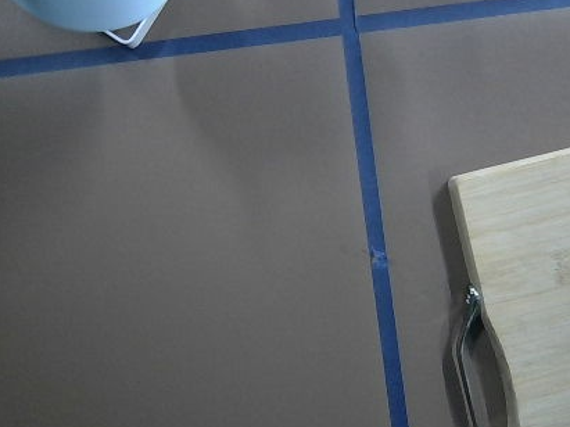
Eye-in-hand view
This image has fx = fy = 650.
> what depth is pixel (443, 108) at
approximately 36.5 cm
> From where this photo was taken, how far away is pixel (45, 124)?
approximately 36.5 cm
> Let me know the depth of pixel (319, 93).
approximately 36.5 cm
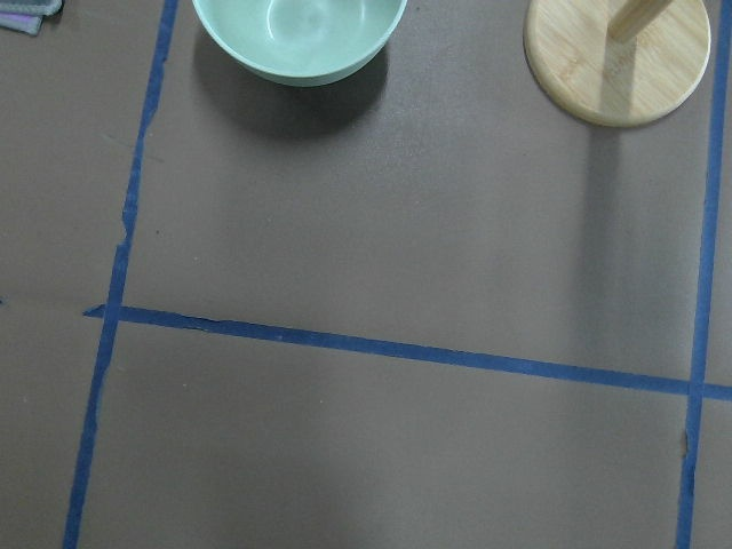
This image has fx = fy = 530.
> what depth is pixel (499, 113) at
approximately 37.5 cm
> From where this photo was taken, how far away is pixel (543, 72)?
approximately 37.3 cm
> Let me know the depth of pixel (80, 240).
approximately 35.7 cm
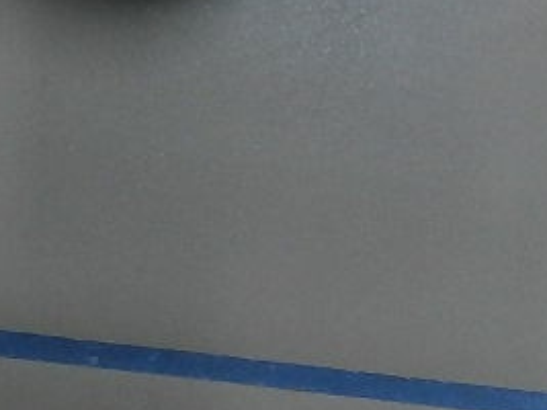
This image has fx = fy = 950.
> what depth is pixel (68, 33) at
approximately 37.0 cm
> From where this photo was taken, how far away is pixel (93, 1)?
approximately 37.2 cm
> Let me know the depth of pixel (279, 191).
approximately 36.4 cm
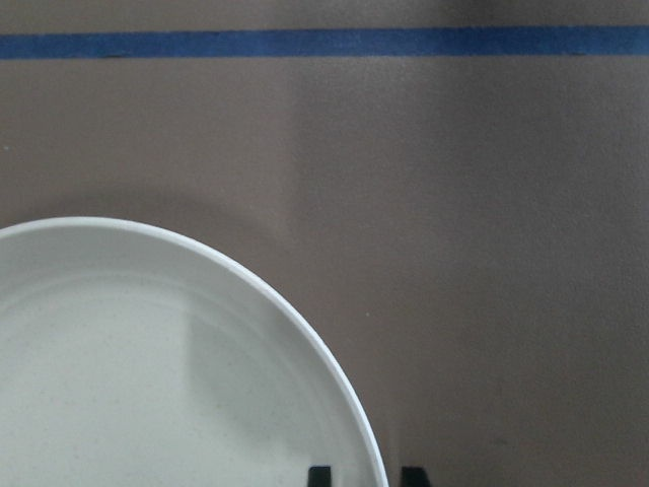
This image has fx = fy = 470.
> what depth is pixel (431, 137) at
approximately 16.7 cm
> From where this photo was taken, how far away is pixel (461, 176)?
approximately 16.5 cm
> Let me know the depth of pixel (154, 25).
approximately 17.9 cm
